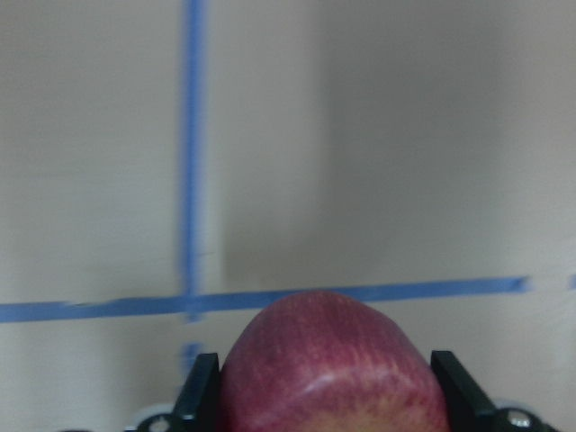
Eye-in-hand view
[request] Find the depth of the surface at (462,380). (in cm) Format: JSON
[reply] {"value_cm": 12.8}
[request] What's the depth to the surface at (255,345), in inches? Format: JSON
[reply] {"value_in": 5.3}
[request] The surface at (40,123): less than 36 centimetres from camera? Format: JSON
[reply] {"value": true}
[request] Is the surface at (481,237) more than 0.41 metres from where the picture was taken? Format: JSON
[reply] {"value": false}
